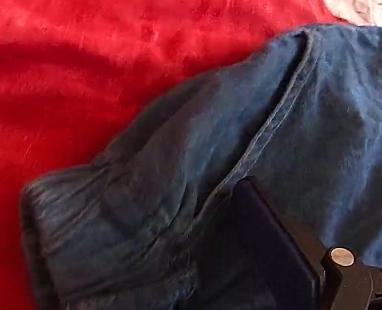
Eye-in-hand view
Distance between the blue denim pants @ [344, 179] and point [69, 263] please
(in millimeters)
106 millimeters
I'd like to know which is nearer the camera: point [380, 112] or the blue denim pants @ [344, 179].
the blue denim pants @ [344, 179]
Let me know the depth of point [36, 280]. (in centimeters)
9.6 centimeters
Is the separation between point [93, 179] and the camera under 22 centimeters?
yes
